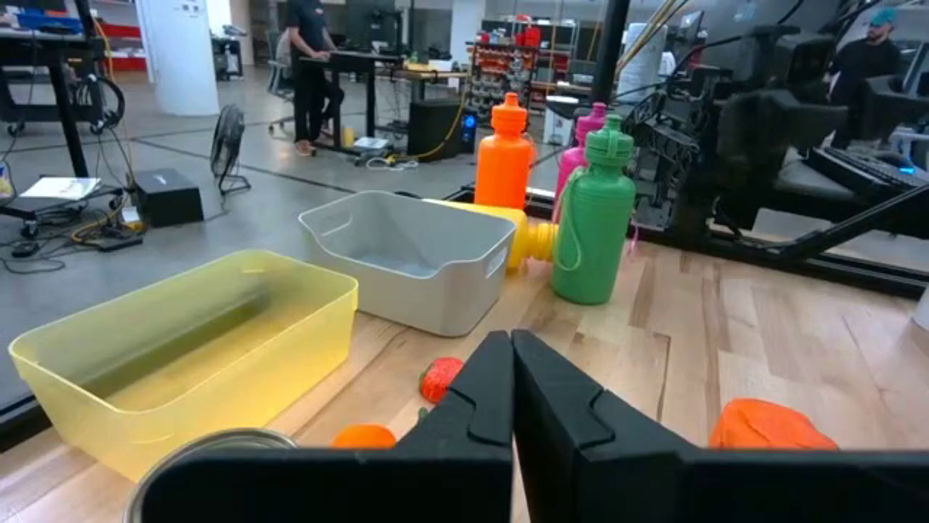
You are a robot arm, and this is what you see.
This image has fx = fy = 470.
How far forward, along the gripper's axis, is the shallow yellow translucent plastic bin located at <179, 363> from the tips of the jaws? about 21.5 centimeters
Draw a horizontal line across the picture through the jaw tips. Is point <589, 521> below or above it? below
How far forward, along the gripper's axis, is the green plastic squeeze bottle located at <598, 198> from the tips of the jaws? about 36.5 centimeters
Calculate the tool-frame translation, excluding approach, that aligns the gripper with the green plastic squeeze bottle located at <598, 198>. right by 11.7 centimeters, down by 4.0 centimeters
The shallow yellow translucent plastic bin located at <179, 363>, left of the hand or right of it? left
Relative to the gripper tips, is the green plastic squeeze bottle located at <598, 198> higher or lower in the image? higher
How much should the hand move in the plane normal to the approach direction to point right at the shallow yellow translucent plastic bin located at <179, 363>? left by 23.4 centimeters, down by 13.8 centimeters
